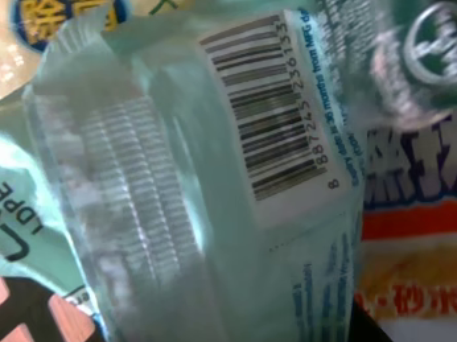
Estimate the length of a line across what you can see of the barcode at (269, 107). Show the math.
Real span ~ 2.6 cm
Edges: (240, 24), (297, 185)
Span in pixels = sqrt((297 - 240)**2 + (185 - 24)**2) = 171 px
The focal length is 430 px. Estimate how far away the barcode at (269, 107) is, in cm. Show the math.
Depth = focal length * real span / span in pixels = 430 * 2.6 / 171 = 6.5 cm
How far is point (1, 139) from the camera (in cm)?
6.2
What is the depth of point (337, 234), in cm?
6.8
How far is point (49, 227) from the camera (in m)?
0.064
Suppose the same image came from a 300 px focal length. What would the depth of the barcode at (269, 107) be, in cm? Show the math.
Depth = focal length * real span / span in pixels = 300 * 2.6 / 171 = 4.6 cm
